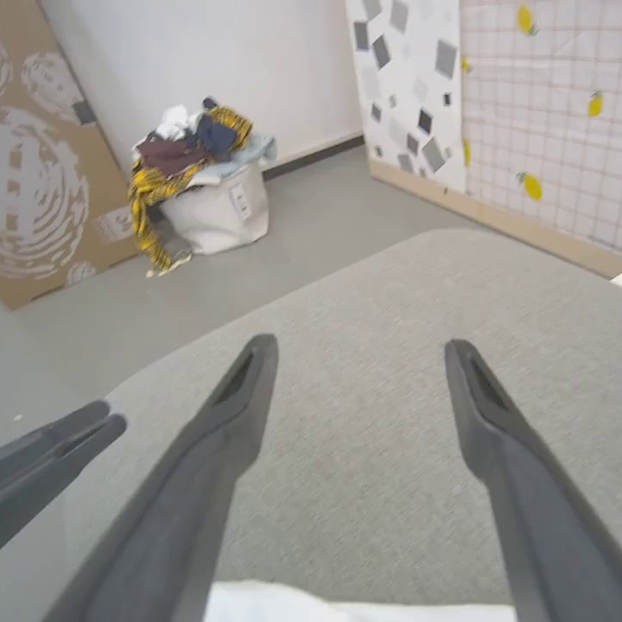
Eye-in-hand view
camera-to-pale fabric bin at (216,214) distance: 1.37 metres
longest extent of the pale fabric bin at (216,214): 0.32 metres
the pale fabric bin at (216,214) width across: 0.22 metres
